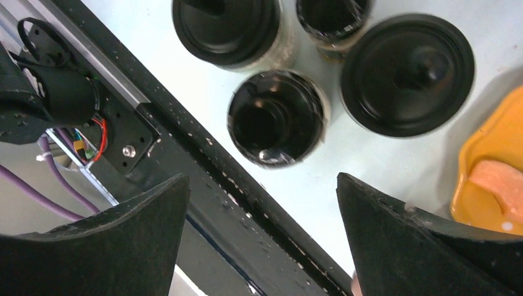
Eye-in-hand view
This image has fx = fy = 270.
Suppose the black cap @ 407,75 and the black-lidded jar @ 278,118 trade spots. Would the black cap @ 407,75 then be the one farther right in the image?
[A] no
[B] yes
Answer: [A] no
If I drag the black cap @ 407,75 straight toward the black-lidded jar @ 278,118, which way does it move in the image, right or left?
[A] left
[B] right
Answer: [A] left
